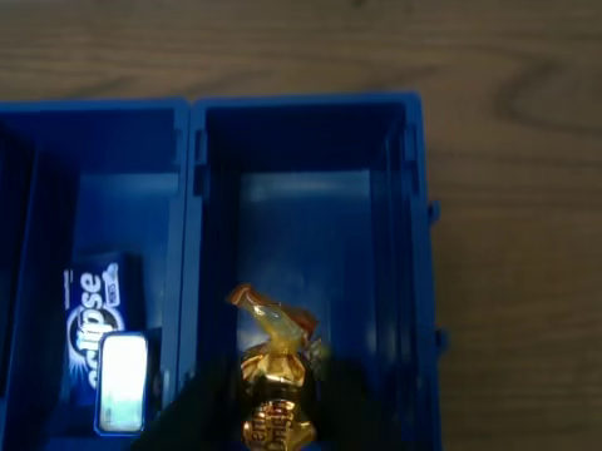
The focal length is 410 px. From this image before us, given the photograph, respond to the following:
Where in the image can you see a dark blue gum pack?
(105, 328)

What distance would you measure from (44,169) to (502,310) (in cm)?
27.4

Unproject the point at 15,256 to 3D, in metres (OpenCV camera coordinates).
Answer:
(-0.142, 0.015, 0.196)

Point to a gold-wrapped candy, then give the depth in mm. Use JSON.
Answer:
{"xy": [275, 375], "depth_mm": 83}

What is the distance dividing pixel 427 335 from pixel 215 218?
10.6 cm

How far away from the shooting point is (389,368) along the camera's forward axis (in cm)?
20.4

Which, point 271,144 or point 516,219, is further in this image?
point 516,219

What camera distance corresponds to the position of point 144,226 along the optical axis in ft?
0.821

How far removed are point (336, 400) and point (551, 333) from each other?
224mm

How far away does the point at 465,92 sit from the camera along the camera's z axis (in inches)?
10.84

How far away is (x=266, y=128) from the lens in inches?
8.03

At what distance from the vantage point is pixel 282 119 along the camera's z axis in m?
0.197

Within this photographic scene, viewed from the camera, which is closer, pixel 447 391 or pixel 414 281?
pixel 414 281

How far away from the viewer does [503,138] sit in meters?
0.269

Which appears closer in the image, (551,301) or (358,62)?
(551,301)

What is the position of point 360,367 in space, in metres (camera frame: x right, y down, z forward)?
(0.033, 0.081, 0.234)

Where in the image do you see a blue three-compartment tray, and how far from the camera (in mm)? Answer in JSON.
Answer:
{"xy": [419, 188], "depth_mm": 175}

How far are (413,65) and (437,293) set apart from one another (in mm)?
151

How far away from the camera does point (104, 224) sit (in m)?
0.248

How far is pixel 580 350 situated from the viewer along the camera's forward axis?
24.3 cm
